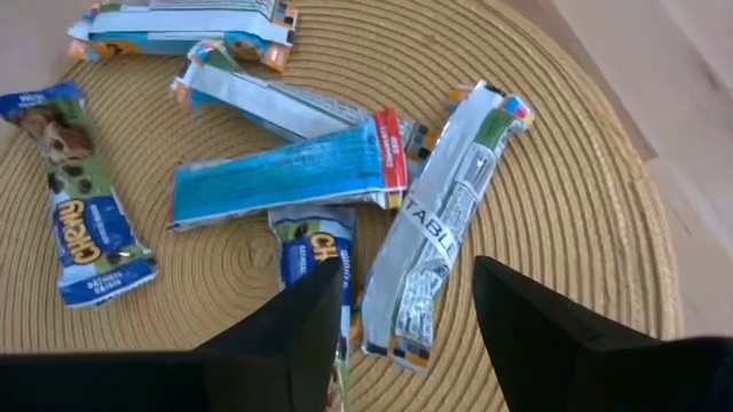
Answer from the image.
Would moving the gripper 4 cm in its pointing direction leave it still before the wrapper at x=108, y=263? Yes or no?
yes
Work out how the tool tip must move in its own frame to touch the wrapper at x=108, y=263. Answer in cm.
14.0 cm to the left, then 3.4 cm down, then 6.3 cm forward
